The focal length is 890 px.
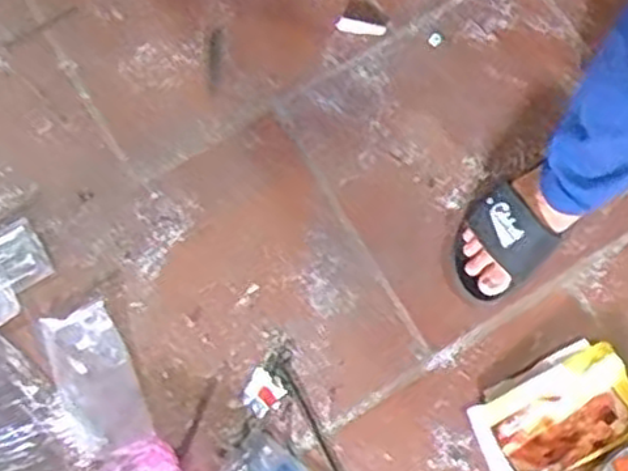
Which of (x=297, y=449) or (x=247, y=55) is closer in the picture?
(x=297, y=449)

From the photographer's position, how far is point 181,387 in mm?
1112

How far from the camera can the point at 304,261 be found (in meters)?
1.14

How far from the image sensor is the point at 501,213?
106.6 cm

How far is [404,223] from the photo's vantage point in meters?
1.13

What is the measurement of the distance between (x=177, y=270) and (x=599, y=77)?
0.57 m

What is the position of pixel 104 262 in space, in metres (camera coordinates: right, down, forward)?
(-0.263, 0.034, 1.160)

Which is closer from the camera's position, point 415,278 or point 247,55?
point 415,278

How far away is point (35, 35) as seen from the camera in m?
1.24

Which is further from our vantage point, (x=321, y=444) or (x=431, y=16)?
(x=431, y=16)

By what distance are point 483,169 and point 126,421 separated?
546 millimetres

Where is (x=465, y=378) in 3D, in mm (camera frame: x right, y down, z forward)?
(186, 177, 1081)

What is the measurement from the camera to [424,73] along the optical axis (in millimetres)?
1183

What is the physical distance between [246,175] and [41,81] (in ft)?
1.01

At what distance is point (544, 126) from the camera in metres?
1.15

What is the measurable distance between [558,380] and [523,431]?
0.243 ft

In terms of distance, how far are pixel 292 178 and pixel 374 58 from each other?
203mm

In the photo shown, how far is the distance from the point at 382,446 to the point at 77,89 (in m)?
0.62

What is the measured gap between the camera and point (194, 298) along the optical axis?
3.736ft

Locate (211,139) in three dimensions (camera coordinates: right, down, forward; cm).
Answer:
(-13.2, -12.6, 118.4)

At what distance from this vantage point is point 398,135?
116.3cm
